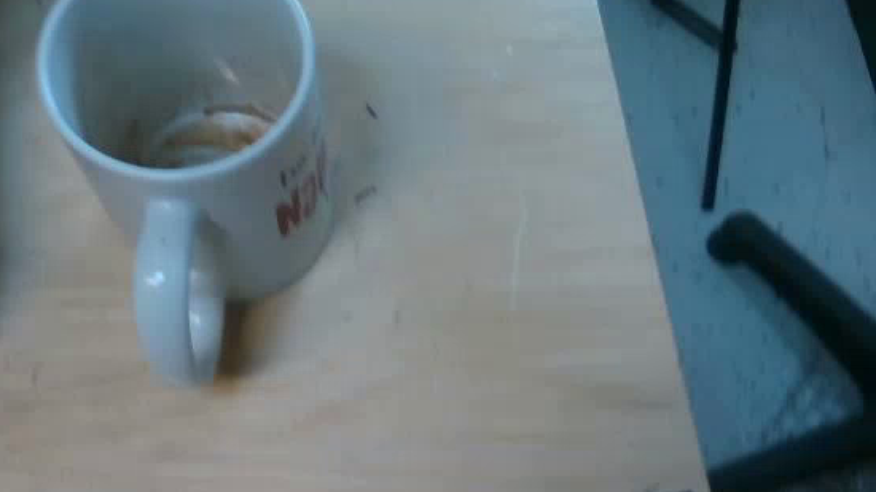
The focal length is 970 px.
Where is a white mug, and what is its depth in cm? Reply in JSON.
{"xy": [145, 46], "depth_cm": 32.5}
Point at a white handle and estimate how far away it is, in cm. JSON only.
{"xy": [177, 276], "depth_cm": 28.6}
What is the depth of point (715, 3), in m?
1.173
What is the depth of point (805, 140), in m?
1.139
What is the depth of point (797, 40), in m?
1.181
